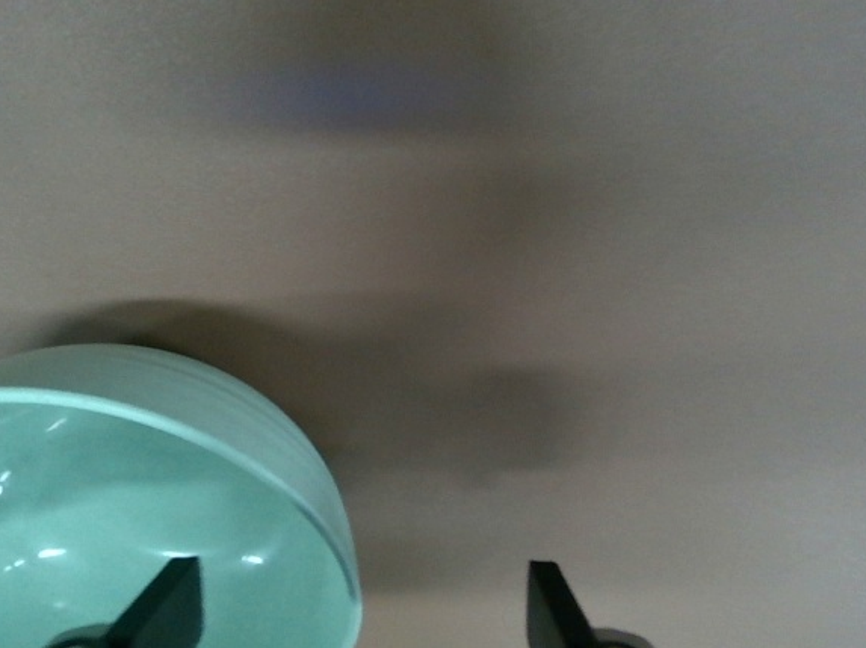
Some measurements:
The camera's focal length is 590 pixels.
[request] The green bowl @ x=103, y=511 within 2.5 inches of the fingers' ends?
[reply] No
